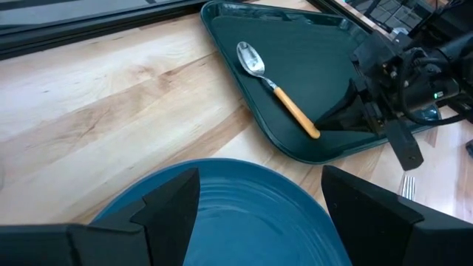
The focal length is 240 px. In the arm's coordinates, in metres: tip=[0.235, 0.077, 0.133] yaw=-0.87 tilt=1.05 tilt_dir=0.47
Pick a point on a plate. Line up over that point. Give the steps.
Plate: at (251, 214)
Going straight down, the gripper lands at: (191, 249)
Gap right in the image ~ 0.057 m
Gap up in the image ~ 0.037 m
Image right, in the arm's axes = (cos(yaw), sin(yaw)) = (cos(-0.87), sin(-0.87)) = (0.645, -0.764)
Image up, in the arm's axes = (-sin(yaw), cos(yaw)) = (0.764, 0.645)
Move = gap right * image right + gap up * image up = 0.057 * (0.645, -0.764) + 0.037 * (0.764, 0.645) = (0.065, -0.020) m
Goal = tip + move = (0.235, 0.077) + (0.065, -0.020) = (0.300, 0.057) m
Length of the move = sqrt(0.065**2 + (-0.020)**2) = 0.068 m
Lined up before moving (within 0.02 m)? 0.068 >= 0.02, so no
